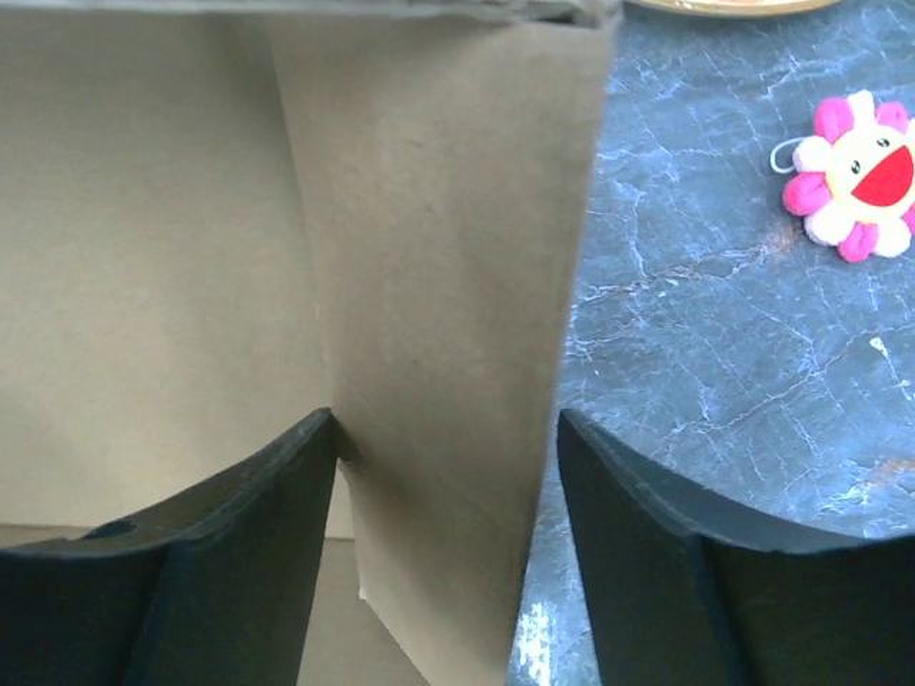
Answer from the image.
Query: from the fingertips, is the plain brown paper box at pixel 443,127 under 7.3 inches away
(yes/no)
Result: yes
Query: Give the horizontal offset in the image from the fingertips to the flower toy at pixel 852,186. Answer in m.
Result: Just about 0.160 meters right.
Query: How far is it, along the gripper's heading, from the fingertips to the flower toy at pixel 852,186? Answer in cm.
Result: Approximately 10.8 centimeters.
